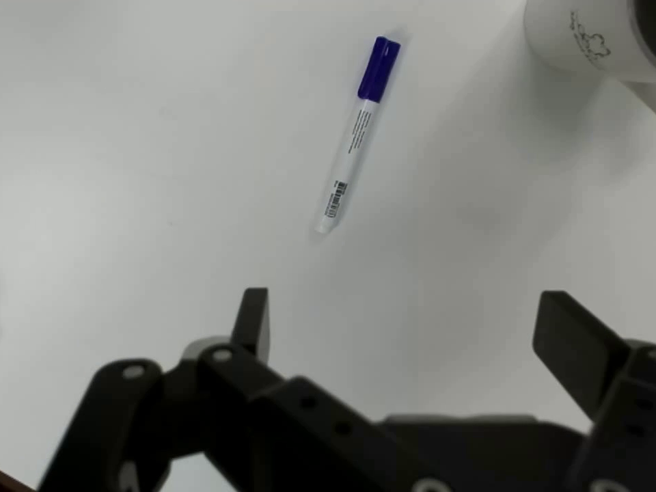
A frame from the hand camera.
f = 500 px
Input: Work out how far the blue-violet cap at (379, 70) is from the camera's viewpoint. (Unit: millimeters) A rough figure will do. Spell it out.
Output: three hundred fifteen millimetres
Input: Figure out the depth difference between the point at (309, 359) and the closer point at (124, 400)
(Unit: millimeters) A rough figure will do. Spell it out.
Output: three hundred three millimetres
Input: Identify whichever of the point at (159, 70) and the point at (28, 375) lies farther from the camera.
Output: the point at (28, 375)
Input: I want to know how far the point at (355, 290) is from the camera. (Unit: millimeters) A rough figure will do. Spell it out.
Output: three hundred eighty millimetres
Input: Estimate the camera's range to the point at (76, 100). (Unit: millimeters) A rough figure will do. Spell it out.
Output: three hundred thirty-two millimetres
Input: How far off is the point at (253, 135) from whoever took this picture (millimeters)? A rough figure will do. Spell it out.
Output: three hundred forty-two millimetres
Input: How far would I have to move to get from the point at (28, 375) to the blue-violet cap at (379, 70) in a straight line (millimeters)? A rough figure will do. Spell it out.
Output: three hundred sixty-two millimetres
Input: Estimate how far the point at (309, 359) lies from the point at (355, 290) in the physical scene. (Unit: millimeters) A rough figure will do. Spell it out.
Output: seventy-one millimetres
